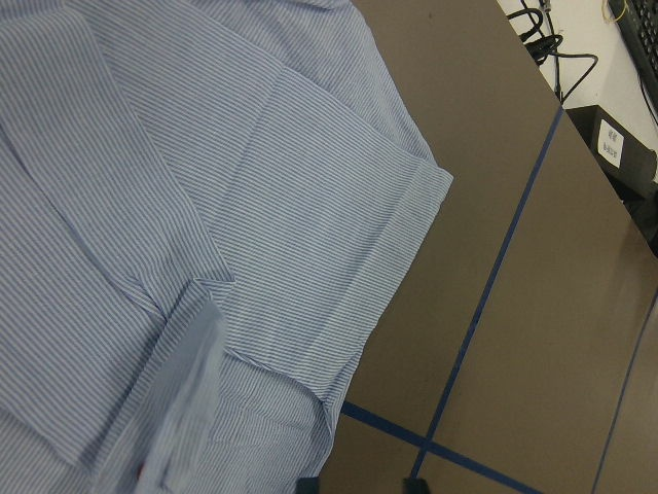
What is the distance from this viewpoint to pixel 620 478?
73.6 cm

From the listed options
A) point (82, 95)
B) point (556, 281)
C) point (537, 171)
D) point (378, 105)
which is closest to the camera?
point (82, 95)

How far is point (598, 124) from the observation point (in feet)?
2.277

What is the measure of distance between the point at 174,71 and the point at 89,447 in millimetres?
219

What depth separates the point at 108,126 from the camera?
0.858 ft

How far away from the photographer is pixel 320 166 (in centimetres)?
34.9

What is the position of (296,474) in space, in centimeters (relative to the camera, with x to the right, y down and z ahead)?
(-2.5, 16.8, 35.7)

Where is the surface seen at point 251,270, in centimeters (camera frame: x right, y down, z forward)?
(-5.2, 1.4, 32.0)

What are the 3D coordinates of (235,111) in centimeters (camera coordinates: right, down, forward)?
(-6.0, -8.8, 30.6)

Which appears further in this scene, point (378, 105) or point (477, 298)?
point (477, 298)

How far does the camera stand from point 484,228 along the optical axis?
0.481 metres

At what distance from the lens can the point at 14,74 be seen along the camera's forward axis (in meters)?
0.231

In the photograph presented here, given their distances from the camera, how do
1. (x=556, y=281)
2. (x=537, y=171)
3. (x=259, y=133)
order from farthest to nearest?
1. (x=556, y=281)
2. (x=537, y=171)
3. (x=259, y=133)

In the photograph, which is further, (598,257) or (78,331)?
(598,257)

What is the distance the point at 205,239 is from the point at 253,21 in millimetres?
146

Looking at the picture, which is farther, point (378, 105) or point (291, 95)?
point (378, 105)

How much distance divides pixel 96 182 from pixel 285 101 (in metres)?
0.134

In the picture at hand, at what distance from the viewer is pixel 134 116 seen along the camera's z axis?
0.883 ft

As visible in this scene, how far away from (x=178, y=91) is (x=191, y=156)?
39mm

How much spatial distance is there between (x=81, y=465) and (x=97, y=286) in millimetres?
100

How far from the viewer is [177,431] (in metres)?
0.291

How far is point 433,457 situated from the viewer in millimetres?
458
